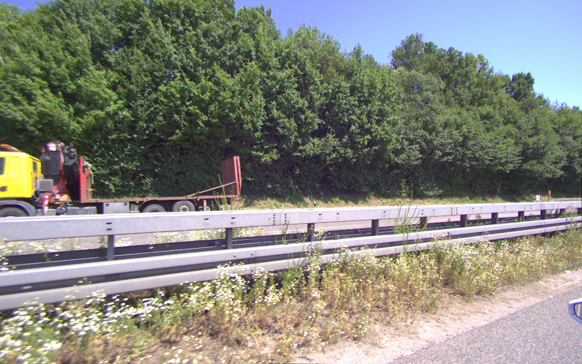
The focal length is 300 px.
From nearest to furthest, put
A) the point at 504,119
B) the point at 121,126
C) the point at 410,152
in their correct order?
1. the point at 121,126
2. the point at 410,152
3. the point at 504,119

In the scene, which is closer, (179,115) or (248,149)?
(179,115)

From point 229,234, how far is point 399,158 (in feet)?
108

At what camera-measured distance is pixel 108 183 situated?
44.2 ft

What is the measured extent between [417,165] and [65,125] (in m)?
35.8

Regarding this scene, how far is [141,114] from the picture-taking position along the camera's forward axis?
70.5 ft

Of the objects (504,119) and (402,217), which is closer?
(402,217)

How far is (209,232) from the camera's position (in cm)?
441

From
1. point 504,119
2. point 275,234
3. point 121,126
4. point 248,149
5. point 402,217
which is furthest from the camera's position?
point 504,119

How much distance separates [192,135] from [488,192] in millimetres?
47902

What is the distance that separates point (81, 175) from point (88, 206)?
4.30 ft

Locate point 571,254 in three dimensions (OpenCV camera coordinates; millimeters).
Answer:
(5911, 1441, 6332)

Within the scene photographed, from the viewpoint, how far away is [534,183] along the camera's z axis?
5890cm

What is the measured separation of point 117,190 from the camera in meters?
14.3

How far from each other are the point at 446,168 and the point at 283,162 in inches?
967

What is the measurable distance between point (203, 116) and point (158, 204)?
1136 cm

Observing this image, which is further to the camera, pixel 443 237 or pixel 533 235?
pixel 533 235

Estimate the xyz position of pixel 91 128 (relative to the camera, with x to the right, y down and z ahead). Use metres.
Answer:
(-14.49, -3.86, 21.41)

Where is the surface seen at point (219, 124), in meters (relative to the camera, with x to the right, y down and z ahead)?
(-5.97, -4.66, 24.19)

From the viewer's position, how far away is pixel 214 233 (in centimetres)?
473

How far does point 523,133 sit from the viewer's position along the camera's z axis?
162ft

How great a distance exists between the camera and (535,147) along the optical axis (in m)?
48.3

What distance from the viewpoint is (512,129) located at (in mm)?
45440
